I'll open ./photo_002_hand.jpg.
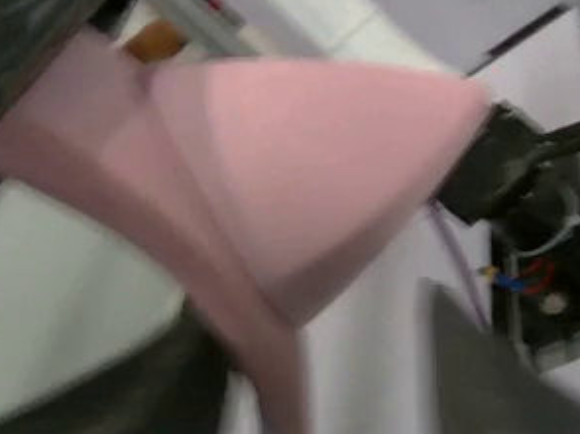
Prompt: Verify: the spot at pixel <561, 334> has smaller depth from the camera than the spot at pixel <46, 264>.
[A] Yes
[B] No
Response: A

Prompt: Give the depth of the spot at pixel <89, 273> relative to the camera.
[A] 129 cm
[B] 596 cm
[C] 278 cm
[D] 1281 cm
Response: C

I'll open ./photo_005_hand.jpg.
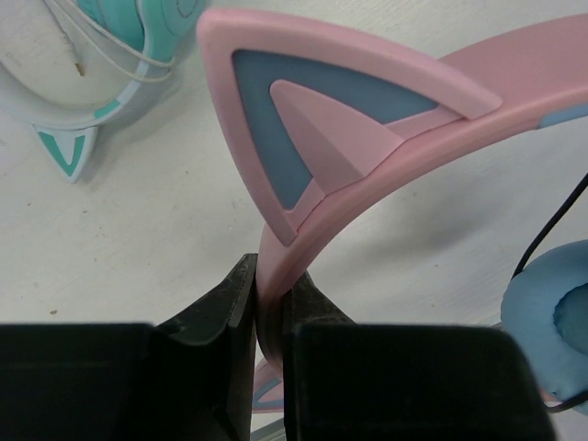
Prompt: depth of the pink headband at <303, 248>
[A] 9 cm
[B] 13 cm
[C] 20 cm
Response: A

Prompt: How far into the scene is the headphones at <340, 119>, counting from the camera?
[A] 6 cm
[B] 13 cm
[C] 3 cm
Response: A

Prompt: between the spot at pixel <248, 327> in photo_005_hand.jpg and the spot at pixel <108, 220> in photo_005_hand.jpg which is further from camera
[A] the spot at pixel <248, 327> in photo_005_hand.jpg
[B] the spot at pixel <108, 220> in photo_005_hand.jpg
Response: B

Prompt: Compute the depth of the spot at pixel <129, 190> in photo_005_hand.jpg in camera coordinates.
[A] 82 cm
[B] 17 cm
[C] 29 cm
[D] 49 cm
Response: C

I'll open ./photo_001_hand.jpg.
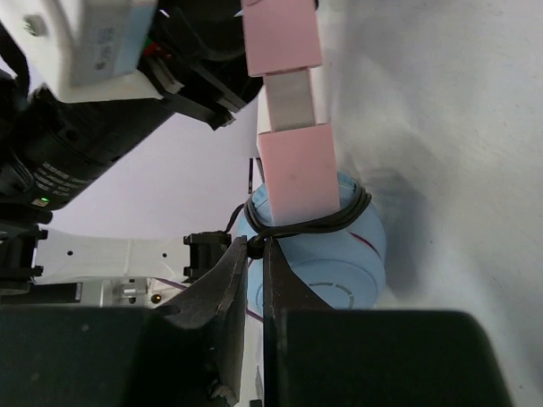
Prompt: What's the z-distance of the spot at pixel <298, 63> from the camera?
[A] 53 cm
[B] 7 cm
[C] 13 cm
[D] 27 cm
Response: C

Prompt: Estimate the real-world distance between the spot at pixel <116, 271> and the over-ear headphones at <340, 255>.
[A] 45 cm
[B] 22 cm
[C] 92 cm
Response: A

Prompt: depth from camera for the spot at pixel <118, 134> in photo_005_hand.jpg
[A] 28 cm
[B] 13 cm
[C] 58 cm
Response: A

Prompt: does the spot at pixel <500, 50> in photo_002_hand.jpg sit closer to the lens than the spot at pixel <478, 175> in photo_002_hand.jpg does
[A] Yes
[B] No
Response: B

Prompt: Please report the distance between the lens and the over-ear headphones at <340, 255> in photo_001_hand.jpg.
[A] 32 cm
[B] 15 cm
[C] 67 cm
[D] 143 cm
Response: B

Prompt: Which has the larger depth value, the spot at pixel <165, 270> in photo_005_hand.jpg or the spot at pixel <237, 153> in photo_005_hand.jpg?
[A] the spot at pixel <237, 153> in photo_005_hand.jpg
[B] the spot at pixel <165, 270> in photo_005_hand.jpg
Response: B

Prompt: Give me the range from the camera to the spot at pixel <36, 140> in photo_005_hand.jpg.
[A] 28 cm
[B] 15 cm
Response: A

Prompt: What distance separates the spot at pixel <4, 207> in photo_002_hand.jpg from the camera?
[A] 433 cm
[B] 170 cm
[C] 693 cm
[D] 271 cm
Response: D

